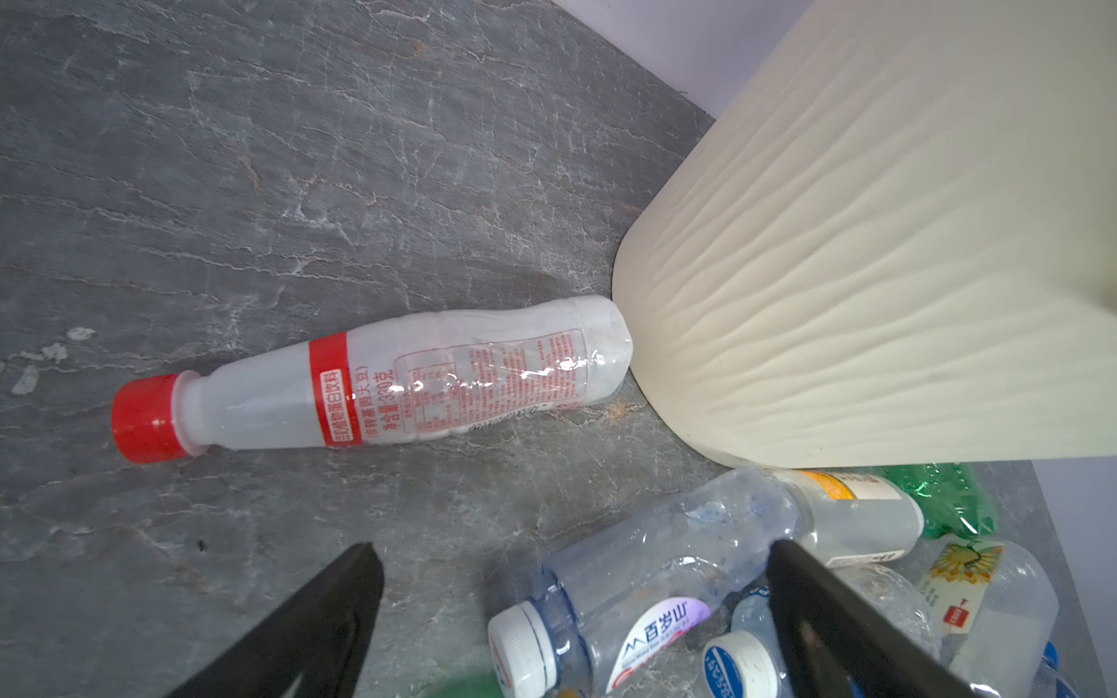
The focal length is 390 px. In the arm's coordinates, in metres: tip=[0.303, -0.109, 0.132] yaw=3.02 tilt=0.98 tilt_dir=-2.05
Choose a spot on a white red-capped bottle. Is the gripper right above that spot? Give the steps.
White red-capped bottle: pixel (424, 374)
Spot straight below the gripper: (447, 554)
Error right in the image ≈ -0.028 m
Error up in the image ≈ 0.065 m
Image right, in the arm's axes = (cos(yaw), sin(yaw)) = (cos(3.02), sin(3.02)) = (-0.993, 0.121)
Image up, in the arm's axes = (-sin(yaw), cos(yaw)) = (-0.121, -0.993)
Move = error right × image right + error up × image up = -0.028 × (-0.993, 0.121) + 0.065 × (-0.121, -0.993) = (0.020, -0.068) m
New position = tip + move = (0.303, -0.109) + (0.020, -0.068) = (0.323, -0.177) m
Length of the move = √(0.020² + (-0.068)²) = 0.071 m
Lined up (within 0.02 m)? 0.071 ≥ 0.02, so no
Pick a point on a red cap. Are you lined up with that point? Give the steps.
Red cap: pixel (145, 434)
Spot straight below the gripper: (447, 554)
Error right in the image ≈ -0.115 m
Error up in the image ≈ 0.039 m
Image right, in the arm's axes = (cos(yaw), sin(yaw)) = (cos(3.02), sin(3.02)) = (-0.993, 0.121)
Image up, in the arm's axes = (-sin(yaw), cos(yaw)) = (-0.121, -0.993)
Move = error right × image right + error up × image up = -0.115 × (-0.993, 0.121) + 0.039 × (-0.121, -0.993) = (0.109, -0.053) m
New position = tip + move = (0.303, -0.109) + (0.109, -0.053) = (0.412, -0.162) m
Length of the move = √(0.109² + (-0.053)²) = 0.121 m
Lined up (within 0.02 m)? 0.121 ≥ 0.02, so no
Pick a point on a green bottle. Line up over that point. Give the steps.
Green bottle: pixel (956, 505)
Spot straight below the gripper: (447, 554)
Error right in the image ≈ 0.401 m
Error up in the image ≈ 0.024 m
Image right, in the arm's axes = (cos(yaw), sin(yaw)) = (cos(3.02), sin(3.02)) = (-0.993, 0.121)
Image up, in the arm's axes = (-sin(yaw), cos(yaw)) = (-0.121, -0.993)
Move = error right × image right + error up × image up = 0.401 × (-0.993, 0.121) + 0.024 × (-0.121, -0.993) = (-0.401, 0.025) m
New position = tip + move = (0.303, -0.109) + (-0.401, 0.025) = (-0.098, -0.084) m
Length of the move = √((-0.401)² + 0.025²) = 0.402 m
Lined up before moving (within 0.02 m)? 0.402 ≥ 0.02, so no
